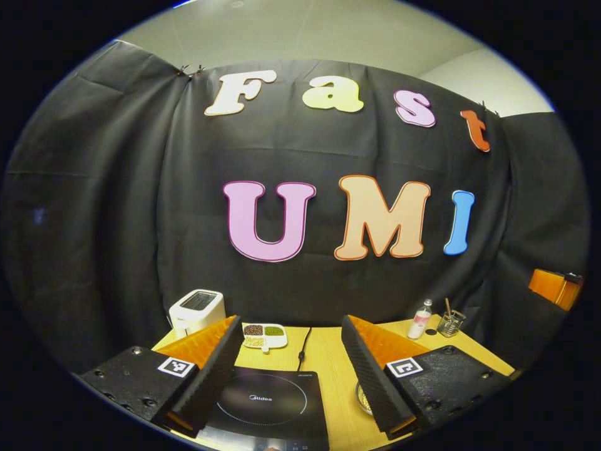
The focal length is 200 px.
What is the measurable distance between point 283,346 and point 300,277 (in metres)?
0.268

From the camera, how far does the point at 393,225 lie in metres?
0.612

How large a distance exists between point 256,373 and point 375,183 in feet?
2.344

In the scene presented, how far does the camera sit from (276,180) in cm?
61.0

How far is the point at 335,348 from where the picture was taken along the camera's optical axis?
1.689 feet

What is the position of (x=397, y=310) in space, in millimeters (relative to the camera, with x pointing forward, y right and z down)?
(660, 391, 378)

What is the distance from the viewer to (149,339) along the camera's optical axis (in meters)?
0.561

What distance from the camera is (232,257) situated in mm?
646

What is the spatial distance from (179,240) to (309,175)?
53.2 cm

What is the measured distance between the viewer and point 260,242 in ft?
2.070

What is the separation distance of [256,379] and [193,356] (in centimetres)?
43.1

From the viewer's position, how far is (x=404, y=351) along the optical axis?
7.7 cm

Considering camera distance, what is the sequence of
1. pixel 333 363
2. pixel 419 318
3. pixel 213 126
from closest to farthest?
pixel 333 363, pixel 419 318, pixel 213 126

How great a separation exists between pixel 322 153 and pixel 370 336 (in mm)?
597

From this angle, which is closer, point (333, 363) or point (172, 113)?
point (333, 363)

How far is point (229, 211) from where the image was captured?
2.066 ft

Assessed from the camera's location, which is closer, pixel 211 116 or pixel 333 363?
pixel 333 363

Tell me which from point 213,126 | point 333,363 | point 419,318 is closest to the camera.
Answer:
point 333,363

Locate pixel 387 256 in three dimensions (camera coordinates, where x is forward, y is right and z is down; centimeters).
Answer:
(63.5, 30.2, 11.9)

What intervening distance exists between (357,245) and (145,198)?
80.0 cm

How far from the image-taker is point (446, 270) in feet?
2.153

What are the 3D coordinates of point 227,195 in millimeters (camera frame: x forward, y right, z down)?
(622, -240, -115)
